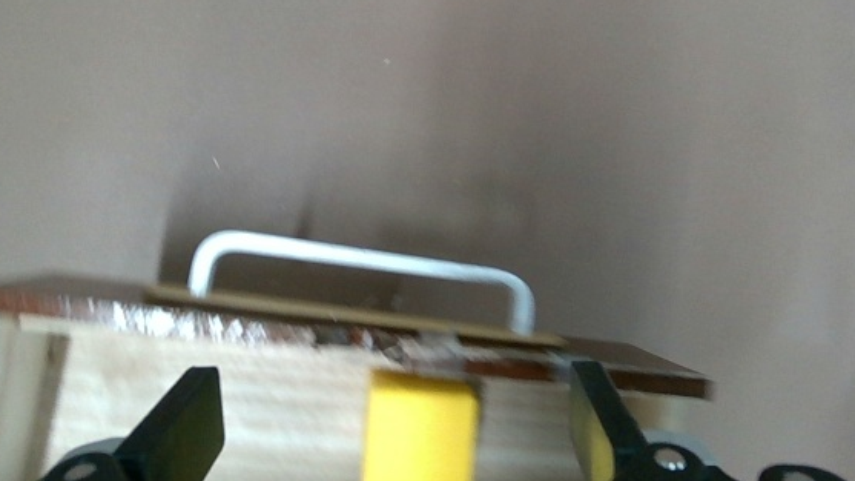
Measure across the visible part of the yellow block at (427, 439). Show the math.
Real span ≈ 5.2 cm
Edges: (366, 435), (475, 443)
Span in the image = √((475 - 366)² + (443 - 435)²) = 109 px
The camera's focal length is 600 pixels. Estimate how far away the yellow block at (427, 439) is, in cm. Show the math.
Distance = focal length × real span / span in the image = 600 × 5.2 / 109 = 28.6 cm
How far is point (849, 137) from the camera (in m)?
0.497
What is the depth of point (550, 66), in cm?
46.6
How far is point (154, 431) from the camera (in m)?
0.120
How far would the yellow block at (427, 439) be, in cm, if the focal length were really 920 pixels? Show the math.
Distance = focal length × real span / span in the image = 920 × 5.2 / 109 = 43.9 cm
